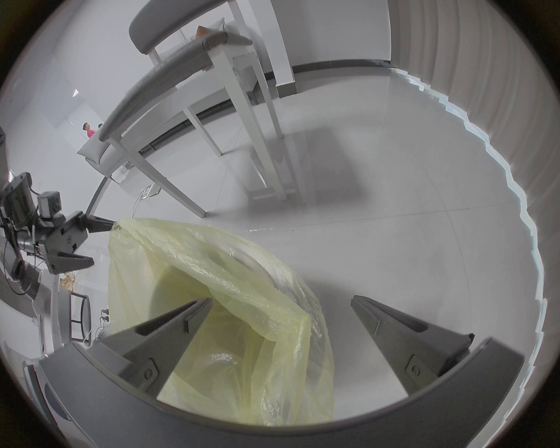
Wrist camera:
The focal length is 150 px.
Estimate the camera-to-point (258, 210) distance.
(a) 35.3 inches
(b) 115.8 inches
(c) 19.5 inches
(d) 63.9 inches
(c) 19.5 inches
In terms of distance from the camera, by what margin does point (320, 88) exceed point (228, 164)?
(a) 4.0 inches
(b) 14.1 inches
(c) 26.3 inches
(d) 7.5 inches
(d) 7.5 inches
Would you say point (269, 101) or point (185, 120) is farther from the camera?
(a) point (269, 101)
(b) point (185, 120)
(b) point (185, 120)
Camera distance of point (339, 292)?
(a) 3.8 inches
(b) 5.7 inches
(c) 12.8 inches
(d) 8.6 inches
(c) 12.8 inches
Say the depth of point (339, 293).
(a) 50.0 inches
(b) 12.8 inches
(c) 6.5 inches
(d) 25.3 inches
(b) 12.8 inches
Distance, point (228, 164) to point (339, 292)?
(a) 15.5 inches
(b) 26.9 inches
(b) 26.9 inches
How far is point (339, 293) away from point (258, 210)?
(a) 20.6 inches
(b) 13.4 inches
(b) 13.4 inches
